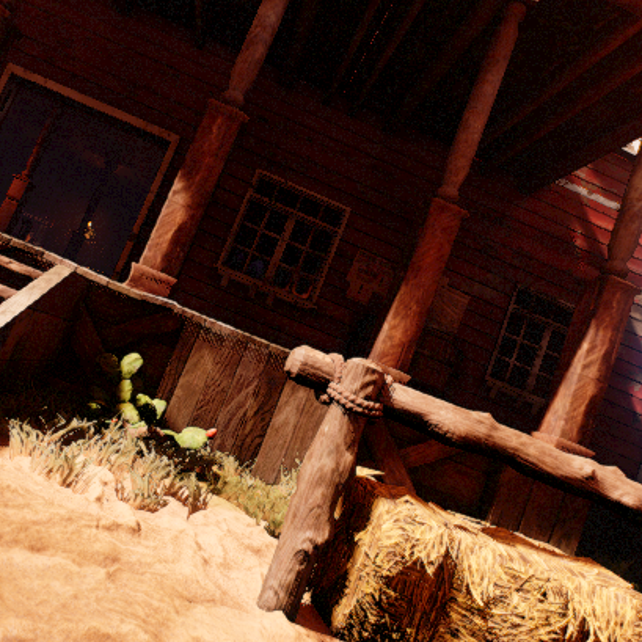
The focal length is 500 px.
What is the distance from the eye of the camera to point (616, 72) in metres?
5.26

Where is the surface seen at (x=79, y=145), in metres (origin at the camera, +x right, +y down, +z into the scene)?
(-6.89, -4.99, 13.37)

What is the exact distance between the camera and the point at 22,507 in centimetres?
161

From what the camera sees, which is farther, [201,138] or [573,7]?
[573,7]

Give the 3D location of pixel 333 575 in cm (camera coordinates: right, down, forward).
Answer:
(3, 90, 182)

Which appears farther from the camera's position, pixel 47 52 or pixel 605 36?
pixel 47 52

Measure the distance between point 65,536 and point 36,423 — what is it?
1.36 m

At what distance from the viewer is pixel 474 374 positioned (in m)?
7.34

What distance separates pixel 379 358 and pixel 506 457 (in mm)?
2087

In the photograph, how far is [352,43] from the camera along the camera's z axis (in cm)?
577

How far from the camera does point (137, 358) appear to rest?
11.0 ft

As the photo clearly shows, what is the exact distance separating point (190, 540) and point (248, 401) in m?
1.70

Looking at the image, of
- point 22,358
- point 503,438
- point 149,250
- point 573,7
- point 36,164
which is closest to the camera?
point 503,438

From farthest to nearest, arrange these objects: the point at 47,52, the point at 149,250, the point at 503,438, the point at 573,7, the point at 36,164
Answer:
the point at 36,164 → the point at 47,52 → the point at 573,7 → the point at 149,250 → the point at 503,438

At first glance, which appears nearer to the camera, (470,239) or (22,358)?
(22,358)

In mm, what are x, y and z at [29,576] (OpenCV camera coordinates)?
(-783, 684, 1259)

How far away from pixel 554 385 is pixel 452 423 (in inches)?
122

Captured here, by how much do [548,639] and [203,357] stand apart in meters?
2.56

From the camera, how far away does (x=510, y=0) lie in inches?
187

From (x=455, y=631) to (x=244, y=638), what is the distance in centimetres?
77

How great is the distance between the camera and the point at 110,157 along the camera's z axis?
13.5 meters

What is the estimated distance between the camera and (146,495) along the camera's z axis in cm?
219

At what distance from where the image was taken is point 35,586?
1.24 m
